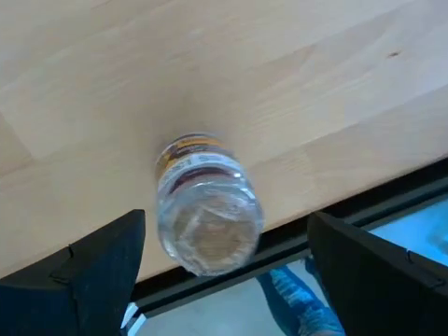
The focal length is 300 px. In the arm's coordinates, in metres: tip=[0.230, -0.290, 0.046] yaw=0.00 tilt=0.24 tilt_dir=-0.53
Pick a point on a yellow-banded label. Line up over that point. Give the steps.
Yellow-banded label: pixel (193, 143)
Where the gripper would land: (225, 223)
Offset right in the image ≈ -0.004 m
Offset up in the image ≈ 0.018 m
Image right, in the arm's axes = (cos(yaw), sin(yaw)) = (cos(0.00), sin(0.00)) = (1.000, 0.000)
Image up, in the arm's axes = (-sin(yaw), cos(yaw)) = (0.000, 1.000)
Move = offset right * image right + offset up * image up = -0.004 * (1.000, 0.000) + 0.018 * (0.000, 1.000) = (-0.004, 0.018) m
Target = tip + move = (0.230, -0.290) + (-0.004, 0.018) = (0.226, -0.272) m
Length of the move = sqrt((-0.004)^2 + 0.018^2) = 0.018 m
Lined up before the move (within 0.02 m)? 0.018 < 0.02, so yes
